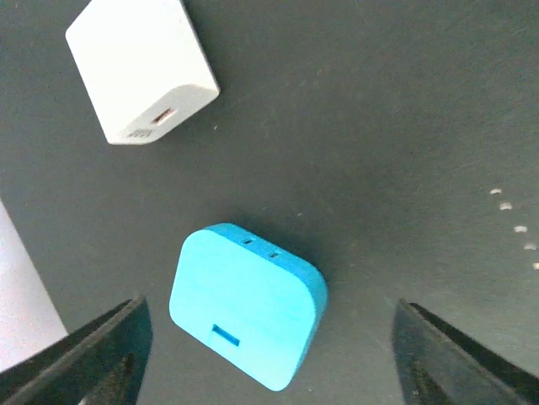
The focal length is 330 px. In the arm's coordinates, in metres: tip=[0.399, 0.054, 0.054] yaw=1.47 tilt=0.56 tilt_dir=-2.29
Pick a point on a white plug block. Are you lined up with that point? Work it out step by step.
White plug block: at (137, 52)
Where the gripper would land: (308, 286)
Error right in the image ≈ -0.065 m
Error up in the image ≈ 0.086 m
Image right, in the arm's axes = (cos(yaw), sin(yaw)) = (cos(1.47), sin(1.47)) = (0.101, 0.995)
Image up, in the arm's axes = (-sin(yaw), cos(yaw)) = (-0.995, 0.101)
Move = error right × image right + error up × image up = -0.065 × (0.101, 0.995) + 0.086 × (-0.995, 0.101) = (-0.092, -0.056) m
Goal = tip + move = (0.399, 0.054) + (-0.092, -0.056) = (0.307, -0.002) m
Length of the move = √((-0.092)² + (-0.056)²) = 0.108 m
Lined up (within 0.02 m)? 0.108 ≥ 0.02, so no
